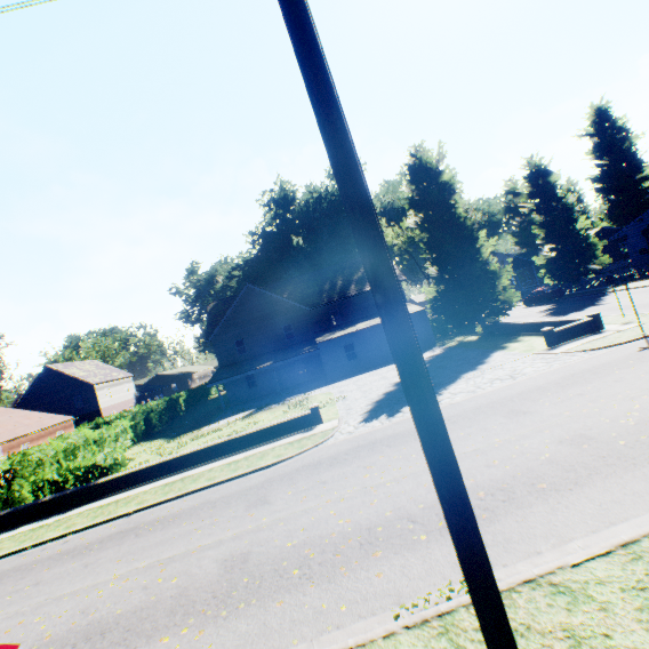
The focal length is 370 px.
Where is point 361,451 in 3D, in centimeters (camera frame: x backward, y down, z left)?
(-1204, 412, -122)

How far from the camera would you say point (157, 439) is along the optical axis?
30.3 meters

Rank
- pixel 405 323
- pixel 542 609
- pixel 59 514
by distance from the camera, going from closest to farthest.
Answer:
pixel 405 323, pixel 542 609, pixel 59 514

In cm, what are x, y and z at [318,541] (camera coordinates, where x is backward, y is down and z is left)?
(-777, 446, 12)

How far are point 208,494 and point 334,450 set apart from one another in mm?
4554

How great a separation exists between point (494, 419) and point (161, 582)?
9471mm

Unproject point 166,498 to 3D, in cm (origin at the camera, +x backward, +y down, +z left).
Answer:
(-1364, 624, 568)

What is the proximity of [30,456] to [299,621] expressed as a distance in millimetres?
20016

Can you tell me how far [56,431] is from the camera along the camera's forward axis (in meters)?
42.6

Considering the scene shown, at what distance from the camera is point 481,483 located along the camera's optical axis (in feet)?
25.6

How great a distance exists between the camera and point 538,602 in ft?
15.0

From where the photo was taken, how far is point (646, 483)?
20.1 ft

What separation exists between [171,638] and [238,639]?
138 cm

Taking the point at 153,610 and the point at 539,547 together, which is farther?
the point at 153,610

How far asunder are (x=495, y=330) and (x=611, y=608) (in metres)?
25.8

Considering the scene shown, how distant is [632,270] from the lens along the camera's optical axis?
1260 inches

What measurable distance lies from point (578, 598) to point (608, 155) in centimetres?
6991

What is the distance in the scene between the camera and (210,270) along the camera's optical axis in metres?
80.3

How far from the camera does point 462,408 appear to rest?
1304 centimetres

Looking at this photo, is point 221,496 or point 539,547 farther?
point 221,496

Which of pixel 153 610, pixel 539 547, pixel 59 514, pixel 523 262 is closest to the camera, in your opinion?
pixel 539 547

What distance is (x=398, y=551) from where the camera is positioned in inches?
260

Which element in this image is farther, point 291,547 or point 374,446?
point 374,446
